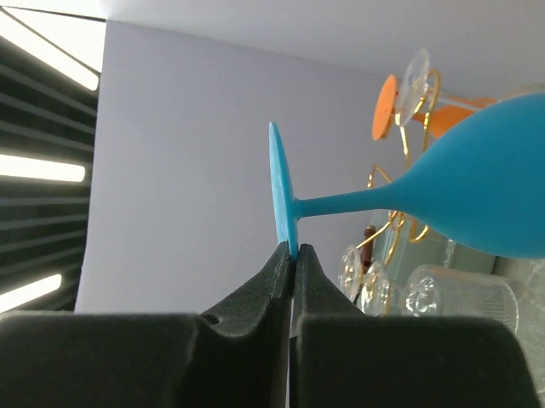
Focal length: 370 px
- Camera-to-spot at pixel (380, 276) range, in mm?
= 313
- Camera-to-spot at pixel (54, 220) range, in mm?
= 3217
- Camera-to-spot at pixel (261, 96) range, in mm?
= 851
- Camera-to-spot at pixel (42, 260) range, in mm?
= 3175
